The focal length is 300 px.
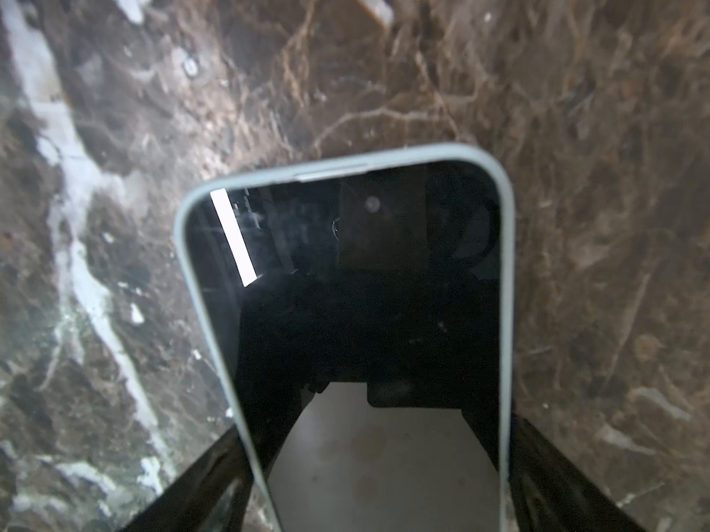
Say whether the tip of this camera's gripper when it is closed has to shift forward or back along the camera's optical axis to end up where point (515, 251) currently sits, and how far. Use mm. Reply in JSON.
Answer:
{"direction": "back", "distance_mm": 20}

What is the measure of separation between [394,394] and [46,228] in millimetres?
102

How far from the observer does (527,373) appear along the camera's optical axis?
0.281 ft

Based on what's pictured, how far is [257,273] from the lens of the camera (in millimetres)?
82

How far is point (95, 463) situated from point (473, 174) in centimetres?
14.8

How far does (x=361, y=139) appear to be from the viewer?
70 mm

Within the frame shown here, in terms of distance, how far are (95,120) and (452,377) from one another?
0.356 ft

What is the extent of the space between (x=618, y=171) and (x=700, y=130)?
0.019 m

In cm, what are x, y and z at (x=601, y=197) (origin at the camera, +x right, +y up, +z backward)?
(6.2, 1.6, -6.9)

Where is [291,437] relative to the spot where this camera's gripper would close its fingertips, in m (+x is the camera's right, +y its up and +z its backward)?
(-0.027, -0.001, -0.002)

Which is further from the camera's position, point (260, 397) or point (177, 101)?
point (260, 397)

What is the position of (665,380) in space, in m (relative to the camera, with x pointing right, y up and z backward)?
(0.095, -0.033, -0.083)

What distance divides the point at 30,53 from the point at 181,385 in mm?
83

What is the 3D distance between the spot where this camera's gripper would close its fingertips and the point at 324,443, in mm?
17

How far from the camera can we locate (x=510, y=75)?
0.063 m

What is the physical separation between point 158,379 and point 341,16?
0.105m

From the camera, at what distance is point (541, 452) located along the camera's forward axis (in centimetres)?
7.0

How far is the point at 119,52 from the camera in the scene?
69mm

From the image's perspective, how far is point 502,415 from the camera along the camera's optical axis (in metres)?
0.087

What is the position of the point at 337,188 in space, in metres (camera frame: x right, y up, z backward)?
(-0.004, 0.018, -0.074)

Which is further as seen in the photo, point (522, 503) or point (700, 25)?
point (522, 503)

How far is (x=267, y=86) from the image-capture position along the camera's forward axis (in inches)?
2.70

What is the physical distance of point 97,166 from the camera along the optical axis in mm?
77

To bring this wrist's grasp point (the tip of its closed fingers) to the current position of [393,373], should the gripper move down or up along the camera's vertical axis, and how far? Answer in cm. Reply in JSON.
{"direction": "up", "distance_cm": 2.0}
